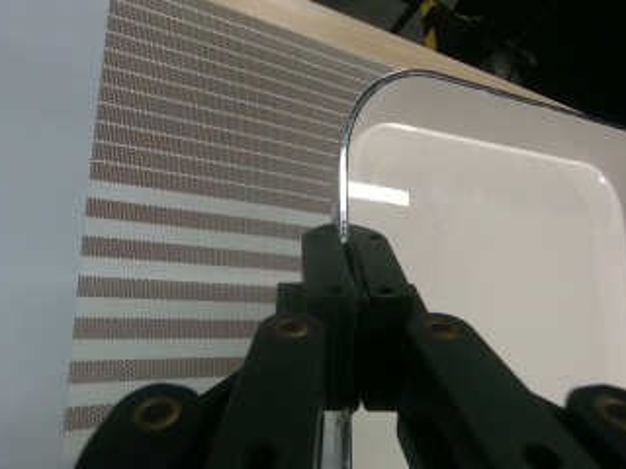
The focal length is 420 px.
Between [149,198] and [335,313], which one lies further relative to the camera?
[149,198]

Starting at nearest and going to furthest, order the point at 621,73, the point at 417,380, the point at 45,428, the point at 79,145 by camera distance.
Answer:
the point at 417,380 < the point at 45,428 < the point at 79,145 < the point at 621,73

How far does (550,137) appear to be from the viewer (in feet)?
0.66

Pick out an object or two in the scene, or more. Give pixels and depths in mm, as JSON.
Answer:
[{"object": "white tray", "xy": [511, 255], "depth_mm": 193}, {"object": "striped placemat", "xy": [178, 213], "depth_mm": 263}]

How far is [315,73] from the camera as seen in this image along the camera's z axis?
0.35 m

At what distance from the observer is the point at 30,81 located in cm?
23.5

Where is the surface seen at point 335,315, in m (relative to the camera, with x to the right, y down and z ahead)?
(0.004, 0.015, 0.081)

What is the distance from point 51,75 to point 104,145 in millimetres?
50

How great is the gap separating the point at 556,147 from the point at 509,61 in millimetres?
1626

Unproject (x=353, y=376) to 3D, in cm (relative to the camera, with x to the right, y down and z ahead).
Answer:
(0.8, 2.8, 8.5)

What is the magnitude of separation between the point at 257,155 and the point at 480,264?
0.17m

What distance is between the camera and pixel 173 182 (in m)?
0.27

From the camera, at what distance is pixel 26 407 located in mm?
203

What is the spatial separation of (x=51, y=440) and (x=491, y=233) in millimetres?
235

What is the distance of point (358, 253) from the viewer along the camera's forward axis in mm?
96

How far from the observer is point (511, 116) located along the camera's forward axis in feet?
0.61

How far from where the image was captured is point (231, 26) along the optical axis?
31.4 centimetres

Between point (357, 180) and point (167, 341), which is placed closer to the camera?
point (357, 180)
